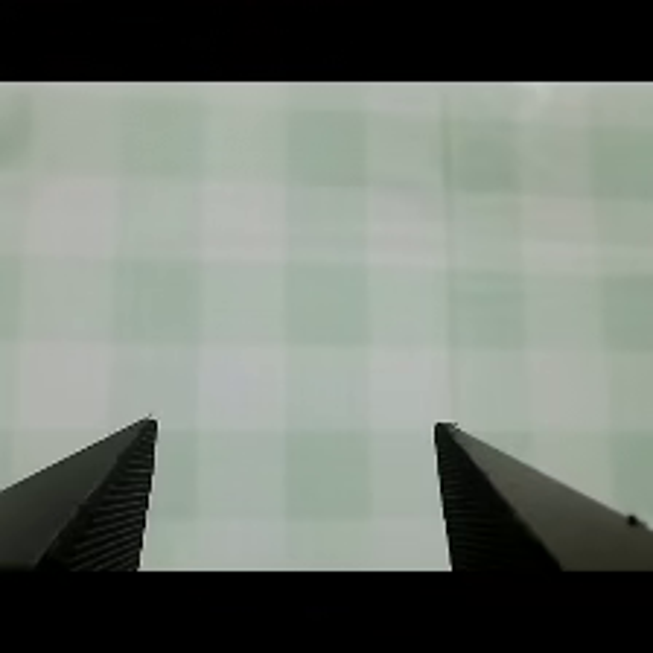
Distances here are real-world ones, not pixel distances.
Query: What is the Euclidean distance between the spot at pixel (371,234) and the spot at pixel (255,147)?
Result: 7.1 cm
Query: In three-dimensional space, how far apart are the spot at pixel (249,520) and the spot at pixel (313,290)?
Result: 11.0 cm
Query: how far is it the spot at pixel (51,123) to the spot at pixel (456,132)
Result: 19.8 cm
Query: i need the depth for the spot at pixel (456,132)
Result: 35.7 cm
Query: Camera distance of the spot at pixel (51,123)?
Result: 32.8 cm
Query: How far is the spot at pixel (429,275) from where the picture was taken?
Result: 34.1 cm
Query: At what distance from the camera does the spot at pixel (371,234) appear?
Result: 34.2 cm
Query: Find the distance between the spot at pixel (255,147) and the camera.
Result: 34.2 cm
